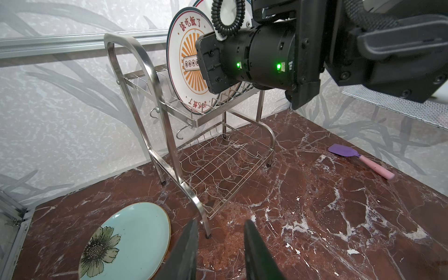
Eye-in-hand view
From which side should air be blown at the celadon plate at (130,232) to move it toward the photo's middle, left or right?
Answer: left
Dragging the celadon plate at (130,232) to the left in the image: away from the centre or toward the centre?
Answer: away from the centre
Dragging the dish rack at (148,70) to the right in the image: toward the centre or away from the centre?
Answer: toward the centre
